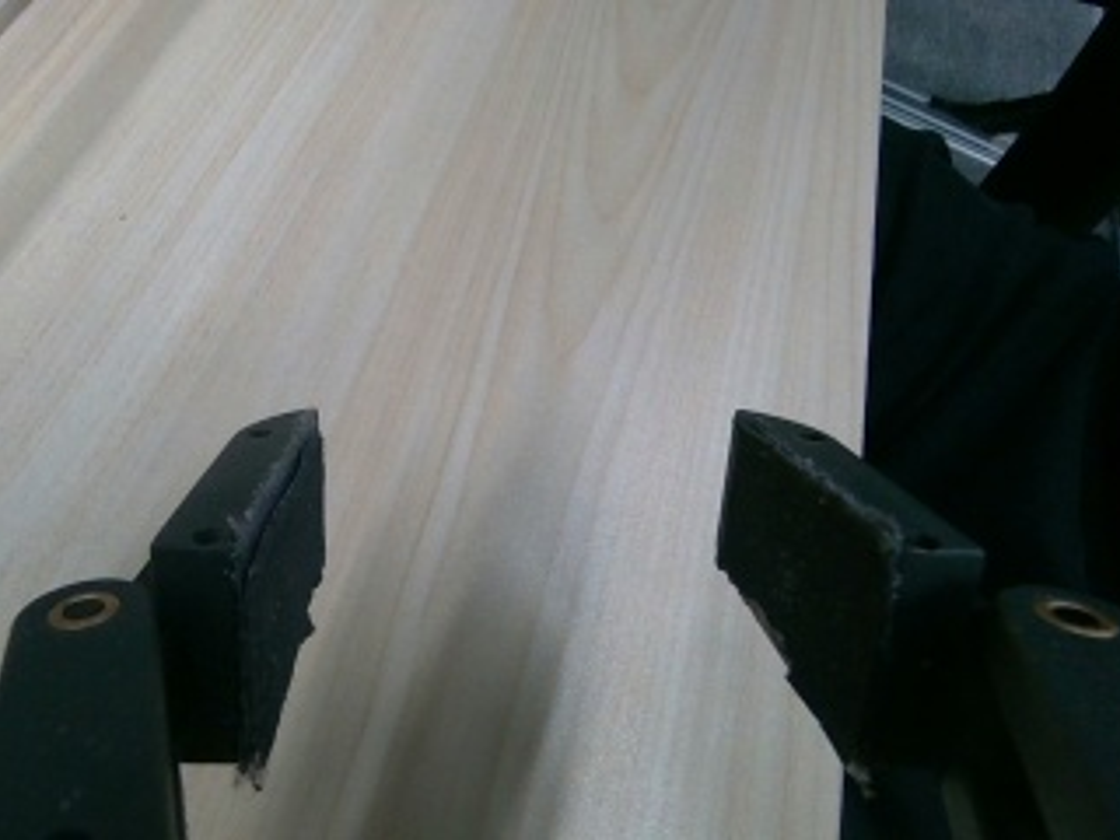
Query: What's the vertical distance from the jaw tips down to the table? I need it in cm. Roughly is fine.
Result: 3 cm
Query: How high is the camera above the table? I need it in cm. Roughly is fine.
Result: 13 cm
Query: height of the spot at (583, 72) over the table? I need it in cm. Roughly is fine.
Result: 0 cm
